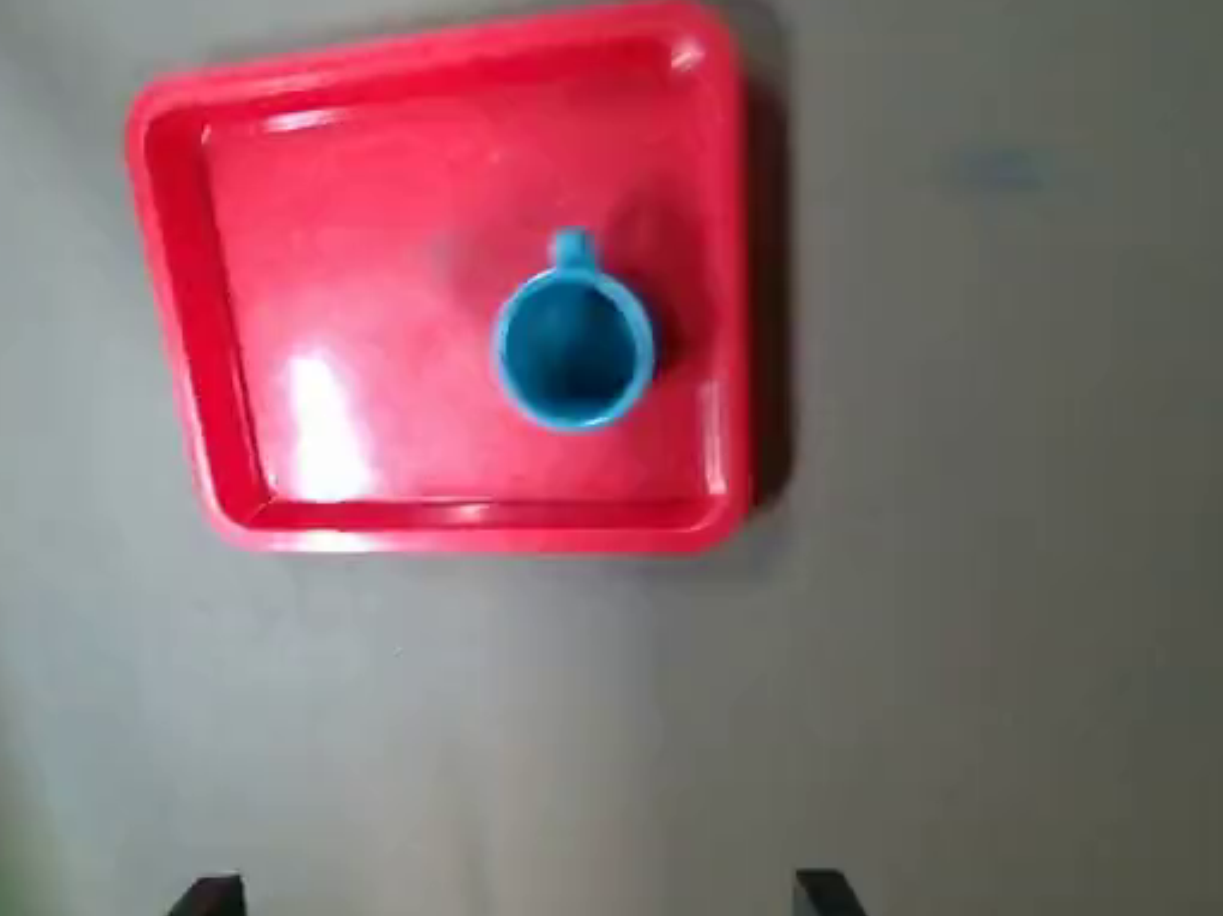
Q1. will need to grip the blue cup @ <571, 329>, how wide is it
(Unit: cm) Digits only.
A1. 7.5

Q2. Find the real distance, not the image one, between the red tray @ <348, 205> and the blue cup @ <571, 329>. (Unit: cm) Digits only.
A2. 14.5

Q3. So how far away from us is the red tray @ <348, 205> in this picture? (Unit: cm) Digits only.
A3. 51.1

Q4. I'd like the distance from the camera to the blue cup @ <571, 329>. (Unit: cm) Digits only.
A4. 49.3

